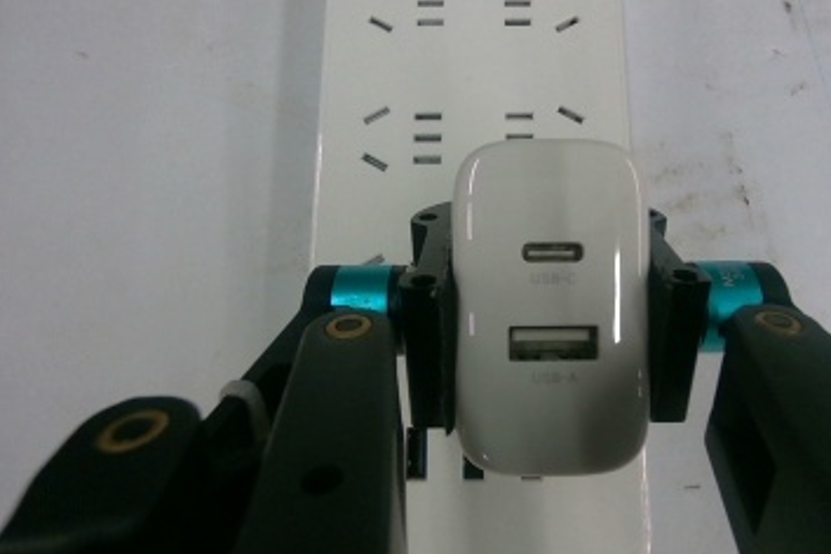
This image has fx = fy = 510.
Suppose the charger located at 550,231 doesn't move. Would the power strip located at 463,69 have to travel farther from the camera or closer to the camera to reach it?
Closer
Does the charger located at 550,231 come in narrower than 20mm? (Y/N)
N
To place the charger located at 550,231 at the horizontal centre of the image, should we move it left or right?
Left
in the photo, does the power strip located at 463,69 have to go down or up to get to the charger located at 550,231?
Down
